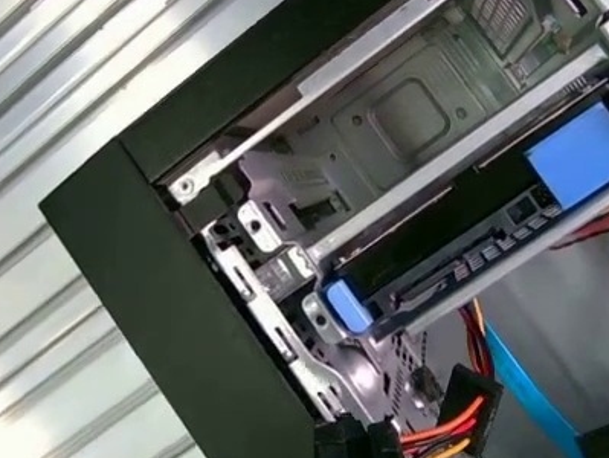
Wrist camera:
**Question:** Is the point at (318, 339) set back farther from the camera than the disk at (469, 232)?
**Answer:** yes

